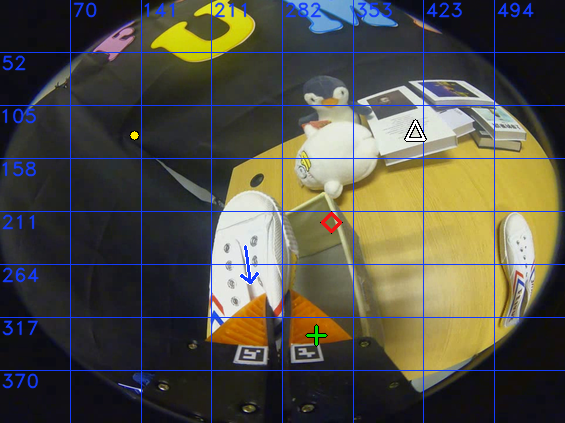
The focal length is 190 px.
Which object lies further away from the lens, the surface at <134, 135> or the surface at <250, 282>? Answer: the surface at <134, 135>
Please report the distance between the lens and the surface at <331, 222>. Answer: 26.3 centimeters
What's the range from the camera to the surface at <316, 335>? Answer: 8.1 centimeters
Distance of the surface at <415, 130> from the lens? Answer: 28.0 centimeters
